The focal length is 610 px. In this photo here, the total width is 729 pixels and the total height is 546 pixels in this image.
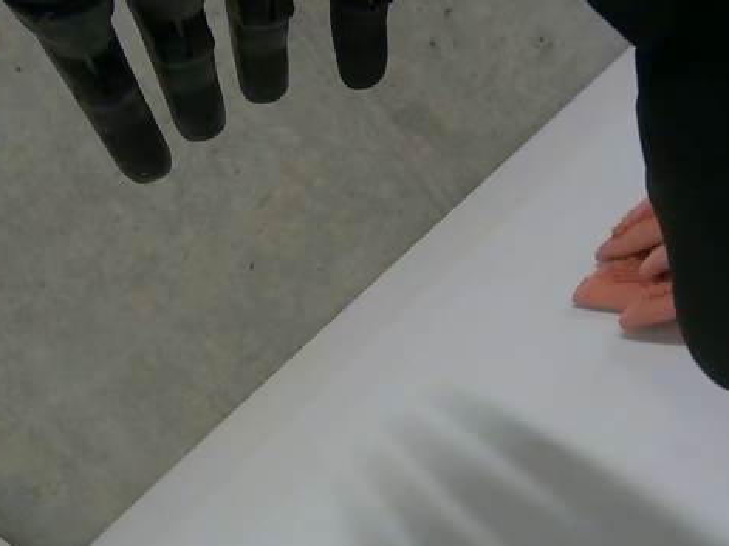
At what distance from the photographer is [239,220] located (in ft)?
2.081

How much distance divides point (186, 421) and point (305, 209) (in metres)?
0.255

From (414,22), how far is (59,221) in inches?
16.47

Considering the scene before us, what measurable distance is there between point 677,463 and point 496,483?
75 mm

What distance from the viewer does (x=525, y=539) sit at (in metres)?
0.206

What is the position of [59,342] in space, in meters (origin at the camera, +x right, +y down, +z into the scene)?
(-0.298, 0.069, 0.596)

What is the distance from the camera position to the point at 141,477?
62.0 cm

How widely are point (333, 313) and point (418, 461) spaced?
37.6 cm

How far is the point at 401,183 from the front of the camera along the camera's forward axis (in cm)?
67.9

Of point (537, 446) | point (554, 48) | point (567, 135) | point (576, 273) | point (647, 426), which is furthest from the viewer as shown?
point (554, 48)

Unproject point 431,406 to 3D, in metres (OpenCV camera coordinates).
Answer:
(0.037, 0.074, 0.334)

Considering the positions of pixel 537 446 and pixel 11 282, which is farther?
pixel 11 282

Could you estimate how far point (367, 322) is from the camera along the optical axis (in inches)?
21.89

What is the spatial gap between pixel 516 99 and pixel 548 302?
1.421ft

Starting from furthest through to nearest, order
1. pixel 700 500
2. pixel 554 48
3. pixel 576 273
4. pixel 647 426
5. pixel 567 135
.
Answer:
1. pixel 554 48
2. pixel 567 135
3. pixel 576 273
4. pixel 647 426
5. pixel 700 500

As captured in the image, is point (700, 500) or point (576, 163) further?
point (576, 163)

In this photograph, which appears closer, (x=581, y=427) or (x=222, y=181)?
(x=581, y=427)

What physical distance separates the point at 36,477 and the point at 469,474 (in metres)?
0.514

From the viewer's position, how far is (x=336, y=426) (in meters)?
0.402

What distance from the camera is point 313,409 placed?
46.4 centimetres

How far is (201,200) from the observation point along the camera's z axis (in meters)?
0.623

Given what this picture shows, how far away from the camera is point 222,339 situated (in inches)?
25.03

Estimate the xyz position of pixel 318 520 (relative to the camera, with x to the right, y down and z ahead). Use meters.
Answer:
(-0.025, 0.132, 0.314)
